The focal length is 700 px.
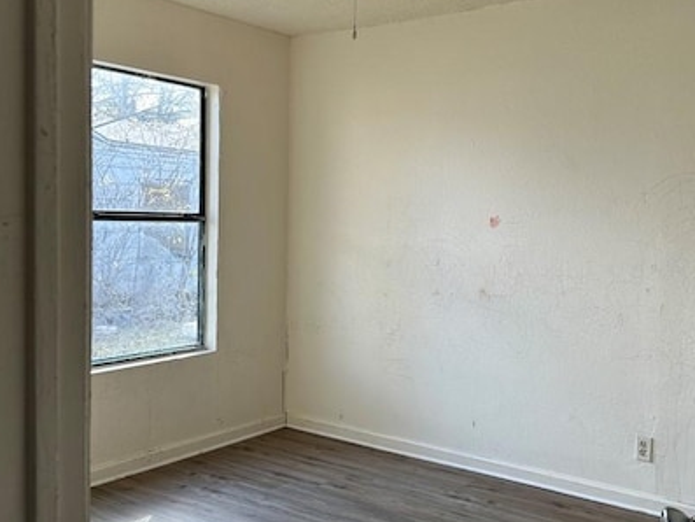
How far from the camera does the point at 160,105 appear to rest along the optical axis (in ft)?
12.6

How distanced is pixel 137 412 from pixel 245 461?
0.66 m

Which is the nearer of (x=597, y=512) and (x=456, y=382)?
(x=597, y=512)

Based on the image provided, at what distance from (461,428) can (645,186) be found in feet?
5.34

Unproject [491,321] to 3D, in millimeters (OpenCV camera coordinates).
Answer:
(783, 330, 3824)

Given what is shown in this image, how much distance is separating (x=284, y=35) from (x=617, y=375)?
282 centimetres

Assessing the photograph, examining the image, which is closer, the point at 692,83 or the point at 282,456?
the point at 692,83

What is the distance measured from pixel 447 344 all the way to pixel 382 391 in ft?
1.79

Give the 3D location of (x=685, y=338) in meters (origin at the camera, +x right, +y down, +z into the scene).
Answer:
(1.57, 0.36, 3.25)

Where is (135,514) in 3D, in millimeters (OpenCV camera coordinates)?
(-968, 1158, 3233)

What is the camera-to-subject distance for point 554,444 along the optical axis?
364 cm

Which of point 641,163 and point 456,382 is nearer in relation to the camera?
point 641,163

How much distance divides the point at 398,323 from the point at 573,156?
1388 mm

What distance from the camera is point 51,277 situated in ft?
2.24

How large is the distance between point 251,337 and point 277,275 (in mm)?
437

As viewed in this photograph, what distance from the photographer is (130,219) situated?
3.70 metres

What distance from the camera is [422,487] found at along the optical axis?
11.9 feet

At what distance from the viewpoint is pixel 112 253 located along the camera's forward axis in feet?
12.0

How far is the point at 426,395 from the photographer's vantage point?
408 centimetres

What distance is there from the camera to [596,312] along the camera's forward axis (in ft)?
11.5

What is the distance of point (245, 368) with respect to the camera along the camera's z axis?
439 cm
